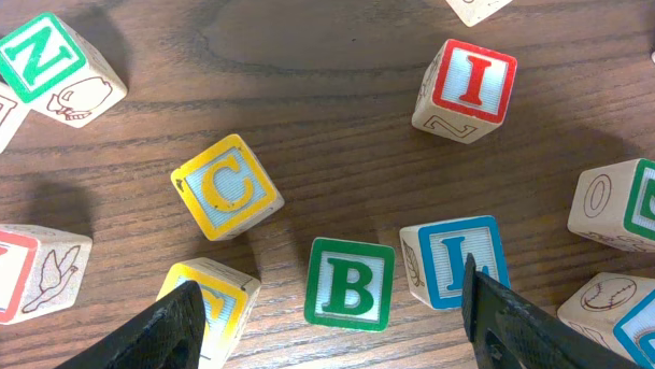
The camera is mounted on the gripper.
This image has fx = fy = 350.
Operator: Could you tell me how far apart the spot at pixel (62, 272) and the spot at pixel (541, 359) really are, in mm? Digits only.
Robot: 163
Operator: Guess how far the spot at pixel (541, 359) is from the lens. Give it in mm. Digits only.
Robot: 65
Operator: The spot at pixel (69, 142): how much farther than the spot at pixel (38, 94), in mm? Digits only.
Robot: 28
Operator: how far away is the spot at pixel (62, 272) from the camera in this shot
Give it in mm. Digits only.
Robot: 138
Operator: Find out if the spot at pixel (283, 154) is farther than 60 millimeters from the camera
Return a boolean.
Robot: true
